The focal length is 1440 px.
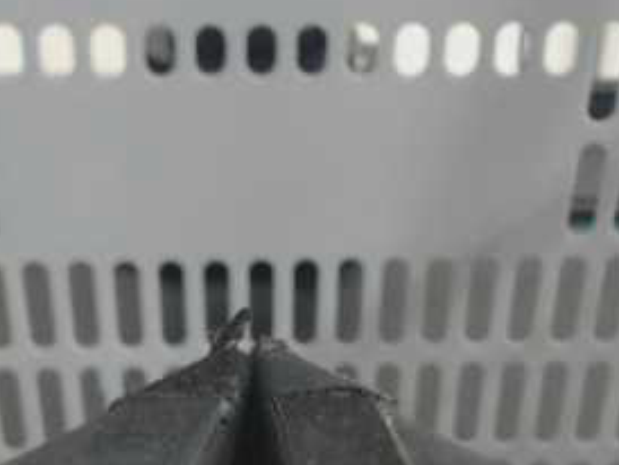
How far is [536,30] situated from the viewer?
44.3 centimetres

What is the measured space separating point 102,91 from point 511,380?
0.200 meters

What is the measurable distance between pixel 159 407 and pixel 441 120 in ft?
1.140

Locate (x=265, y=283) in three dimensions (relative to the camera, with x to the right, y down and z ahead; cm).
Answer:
(-1.6, 1.8, 50.6)

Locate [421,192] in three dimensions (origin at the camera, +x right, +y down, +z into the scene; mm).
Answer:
(38, -13, 487)

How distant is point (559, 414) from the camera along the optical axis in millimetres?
546

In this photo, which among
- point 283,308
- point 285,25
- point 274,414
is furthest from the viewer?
point 283,308

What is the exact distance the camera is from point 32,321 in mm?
507

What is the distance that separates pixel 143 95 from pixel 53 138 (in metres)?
0.033

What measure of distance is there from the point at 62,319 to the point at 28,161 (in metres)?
0.065

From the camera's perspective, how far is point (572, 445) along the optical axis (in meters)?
0.544

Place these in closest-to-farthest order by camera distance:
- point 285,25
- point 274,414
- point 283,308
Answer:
1. point 274,414
2. point 285,25
3. point 283,308

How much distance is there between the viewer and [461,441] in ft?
1.795

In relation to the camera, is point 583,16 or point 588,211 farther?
point 588,211

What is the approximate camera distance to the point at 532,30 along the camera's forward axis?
44.3 centimetres

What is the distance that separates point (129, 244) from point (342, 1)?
11.6cm

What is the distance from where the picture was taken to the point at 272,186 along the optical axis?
18.83 inches

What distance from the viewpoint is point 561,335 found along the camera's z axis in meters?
0.538

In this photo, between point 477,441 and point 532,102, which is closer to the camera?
point 532,102

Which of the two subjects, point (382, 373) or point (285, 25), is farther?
point (382, 373)

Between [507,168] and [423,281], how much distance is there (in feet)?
0.173

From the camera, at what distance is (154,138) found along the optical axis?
46.4cm

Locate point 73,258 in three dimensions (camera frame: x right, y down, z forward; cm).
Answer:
(-8.0, 0.9, 48.8)
